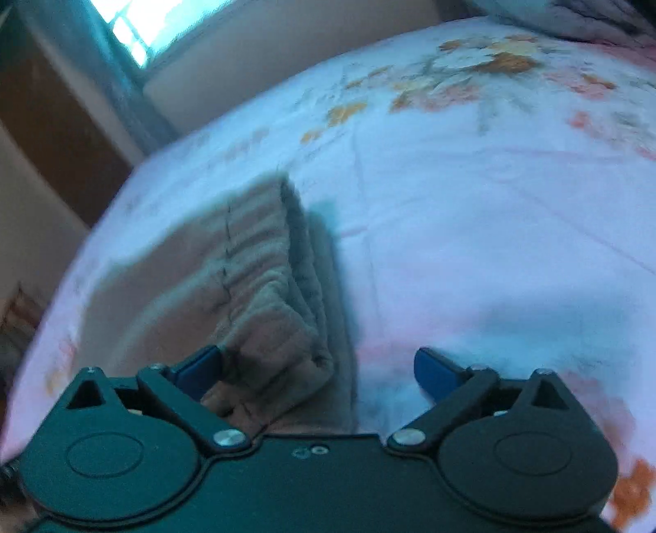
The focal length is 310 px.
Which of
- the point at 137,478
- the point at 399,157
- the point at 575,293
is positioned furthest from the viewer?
the point at 399,157

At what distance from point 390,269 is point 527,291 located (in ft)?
0.285

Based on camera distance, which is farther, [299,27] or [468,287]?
[299,27]

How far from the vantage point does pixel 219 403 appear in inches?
5.48

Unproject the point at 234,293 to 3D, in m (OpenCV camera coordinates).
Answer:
(-0.049, 0.007, 0.161)

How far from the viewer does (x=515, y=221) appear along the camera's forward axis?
0.552 feet

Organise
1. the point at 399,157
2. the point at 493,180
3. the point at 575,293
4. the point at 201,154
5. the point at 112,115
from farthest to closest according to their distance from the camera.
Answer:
the point at 112,115
the point at 201,154
the point at 399,157
the point at 493,180
the point at 575,293

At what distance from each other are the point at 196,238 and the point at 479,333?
18.9 centimetres

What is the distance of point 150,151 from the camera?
4.374 feet

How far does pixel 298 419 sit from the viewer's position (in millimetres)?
129

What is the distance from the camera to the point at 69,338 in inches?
16.75

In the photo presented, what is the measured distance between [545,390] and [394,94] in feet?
1.435

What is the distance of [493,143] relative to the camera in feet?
0.733

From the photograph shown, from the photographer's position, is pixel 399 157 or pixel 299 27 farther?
pixel 299 27

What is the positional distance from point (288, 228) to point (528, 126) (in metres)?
0.251

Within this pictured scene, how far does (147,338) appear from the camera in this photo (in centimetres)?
17.5

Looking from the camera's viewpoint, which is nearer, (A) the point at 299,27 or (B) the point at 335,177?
(B) the point at 335,177

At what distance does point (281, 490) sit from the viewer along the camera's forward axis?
4.3 centimetres

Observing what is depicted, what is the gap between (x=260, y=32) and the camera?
105.0 cm

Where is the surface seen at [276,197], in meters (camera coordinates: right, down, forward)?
(-0.031, -0.054, 0.192)

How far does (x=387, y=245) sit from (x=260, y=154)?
323mm

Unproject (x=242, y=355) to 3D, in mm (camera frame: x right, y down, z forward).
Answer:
(-38, 34, 134)

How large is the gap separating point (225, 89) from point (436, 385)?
161.6cm
